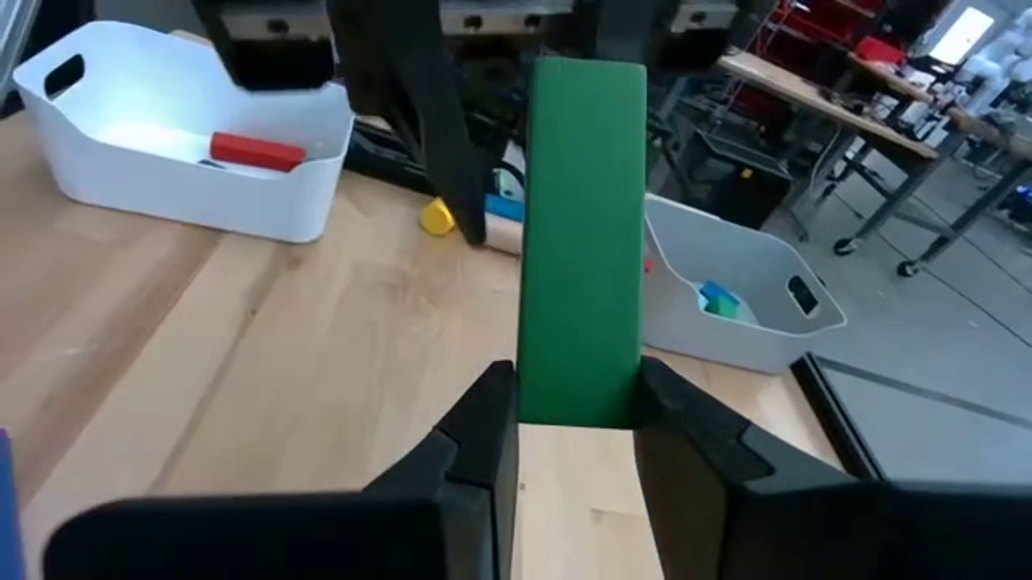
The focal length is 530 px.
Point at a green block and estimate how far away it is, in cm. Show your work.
Pixel: (578, 360)
Edges: (575, 426), (594, 62)
Apparent size = √((594 - 575)² + (426 - 62)²) = 364 px
Real size ≈ 7.4 cm
Distance from the camera = focal length × real size / apparent size = 530 × 7.4 / 364 = 10.8 cm
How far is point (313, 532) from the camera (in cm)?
3.7
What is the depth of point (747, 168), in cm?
231.9
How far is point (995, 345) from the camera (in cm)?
326.9
